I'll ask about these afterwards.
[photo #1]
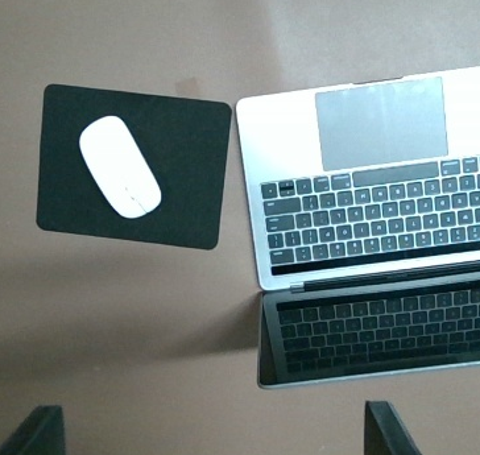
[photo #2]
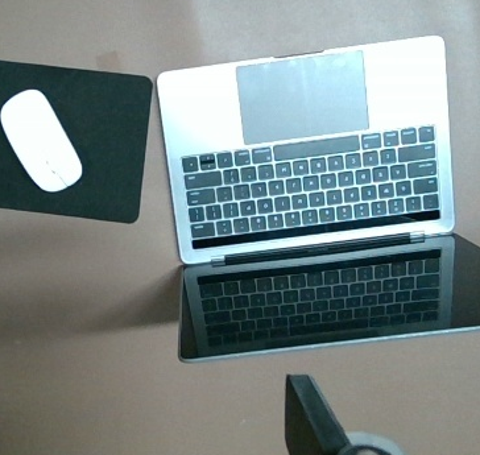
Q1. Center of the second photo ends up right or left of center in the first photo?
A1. right

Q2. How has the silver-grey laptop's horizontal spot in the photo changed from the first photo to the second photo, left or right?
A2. left

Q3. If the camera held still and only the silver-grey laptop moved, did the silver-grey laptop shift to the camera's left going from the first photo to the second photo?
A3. yes

